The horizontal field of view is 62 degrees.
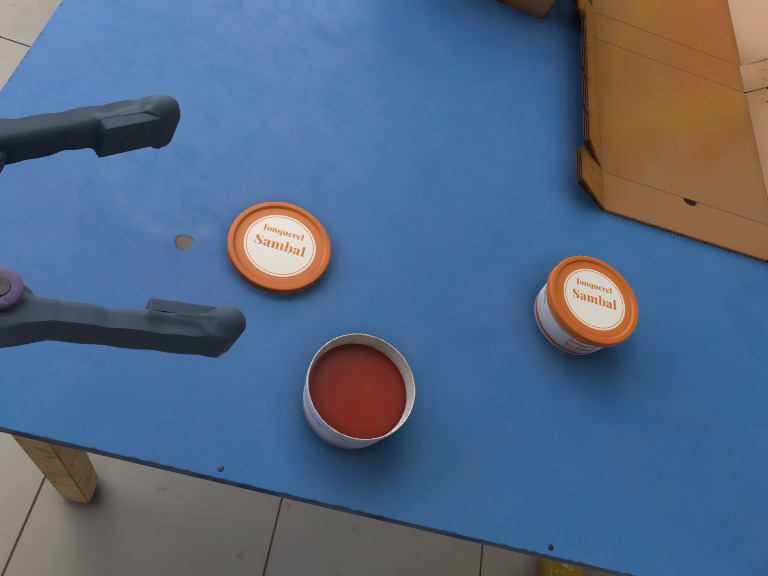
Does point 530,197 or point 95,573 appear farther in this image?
point 95,573

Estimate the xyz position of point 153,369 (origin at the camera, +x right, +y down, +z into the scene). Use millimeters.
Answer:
(-191, 67, 528)

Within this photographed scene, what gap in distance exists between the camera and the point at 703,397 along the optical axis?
0.675 metres

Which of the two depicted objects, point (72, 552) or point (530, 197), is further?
point (72, 552)

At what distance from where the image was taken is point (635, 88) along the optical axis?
88.6cm

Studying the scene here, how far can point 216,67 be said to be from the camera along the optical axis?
27.46 inches

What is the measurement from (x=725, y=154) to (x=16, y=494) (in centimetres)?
122.6

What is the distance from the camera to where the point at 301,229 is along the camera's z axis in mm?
623

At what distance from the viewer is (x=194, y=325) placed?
0.267 metres

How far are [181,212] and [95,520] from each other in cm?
74.0

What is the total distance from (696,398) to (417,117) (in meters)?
0.435

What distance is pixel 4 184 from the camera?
0.566m

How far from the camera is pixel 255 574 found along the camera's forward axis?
3.679 feet

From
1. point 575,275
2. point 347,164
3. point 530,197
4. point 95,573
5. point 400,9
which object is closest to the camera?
point 575,275

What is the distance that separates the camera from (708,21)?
3.358ft

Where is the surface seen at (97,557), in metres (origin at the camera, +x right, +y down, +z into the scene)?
(-0.478, 0.450, 1.067)

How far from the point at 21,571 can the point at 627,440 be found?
966mm

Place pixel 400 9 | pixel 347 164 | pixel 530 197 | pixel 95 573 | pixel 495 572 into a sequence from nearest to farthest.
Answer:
pixel 347 164
pixel 530 197
pixel 400 9
pixel 95 573
pixel 495 572

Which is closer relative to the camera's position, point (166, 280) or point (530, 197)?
point (166, 280)

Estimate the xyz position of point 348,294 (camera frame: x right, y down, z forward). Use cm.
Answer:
(-3.4, 0.6, 61.3)

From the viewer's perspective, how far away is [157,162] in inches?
24.45

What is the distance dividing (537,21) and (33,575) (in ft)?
3.790

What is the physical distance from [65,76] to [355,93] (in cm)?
30.2
